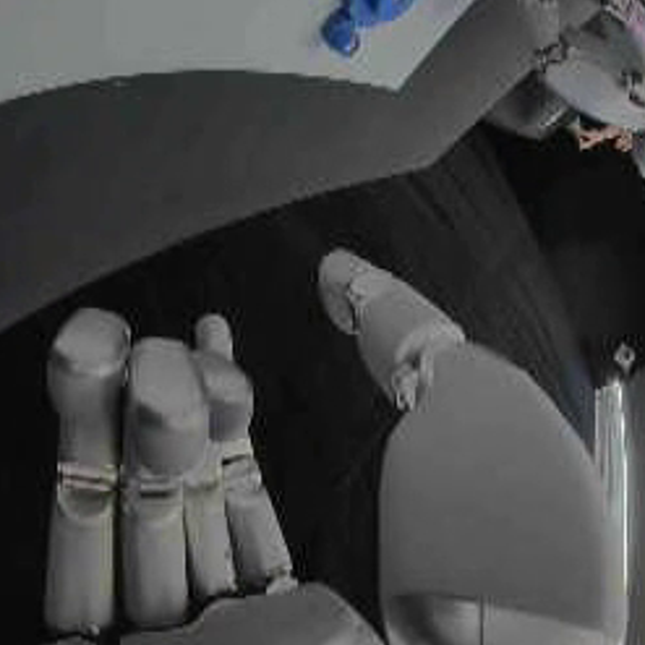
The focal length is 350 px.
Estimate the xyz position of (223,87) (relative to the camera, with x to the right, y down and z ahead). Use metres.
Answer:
(-0.060, -0.121, 0.203)

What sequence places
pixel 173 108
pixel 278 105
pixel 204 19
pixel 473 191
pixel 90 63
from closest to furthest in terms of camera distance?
pixel 90 63 < pixel 204 19 < pixel 173 108 < pixel 278 105 < pixel 473 191

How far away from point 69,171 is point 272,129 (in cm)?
16.9

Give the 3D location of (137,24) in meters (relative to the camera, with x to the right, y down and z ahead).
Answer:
(-0.079, -0.109, 0.125)

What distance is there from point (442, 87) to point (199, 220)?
0.35m

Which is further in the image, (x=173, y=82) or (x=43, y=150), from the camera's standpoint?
(x=173, y=82)

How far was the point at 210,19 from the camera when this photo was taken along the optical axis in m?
0.15

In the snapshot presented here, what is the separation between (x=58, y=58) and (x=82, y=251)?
0.15m

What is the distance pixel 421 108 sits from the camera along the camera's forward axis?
452mm

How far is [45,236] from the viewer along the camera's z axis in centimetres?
18.3

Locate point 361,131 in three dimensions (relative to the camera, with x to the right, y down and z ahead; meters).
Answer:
(0.048, -0.184, 0.404)

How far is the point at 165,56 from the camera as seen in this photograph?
0.15 meters

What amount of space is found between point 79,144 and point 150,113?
43 mm

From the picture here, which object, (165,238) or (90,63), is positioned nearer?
(90,63)

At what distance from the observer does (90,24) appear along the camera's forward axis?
108 mm

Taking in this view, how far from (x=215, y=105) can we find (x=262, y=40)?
0.05 metres

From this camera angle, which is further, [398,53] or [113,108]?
[398,53]

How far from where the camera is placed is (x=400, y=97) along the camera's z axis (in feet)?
1.26

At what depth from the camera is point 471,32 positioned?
0.33 metres

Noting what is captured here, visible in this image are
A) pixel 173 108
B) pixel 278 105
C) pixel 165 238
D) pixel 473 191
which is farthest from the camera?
pixel 473 191

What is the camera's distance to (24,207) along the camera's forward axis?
15.2 centimetres

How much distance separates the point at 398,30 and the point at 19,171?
27.8 centimetres

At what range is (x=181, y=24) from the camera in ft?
0.46
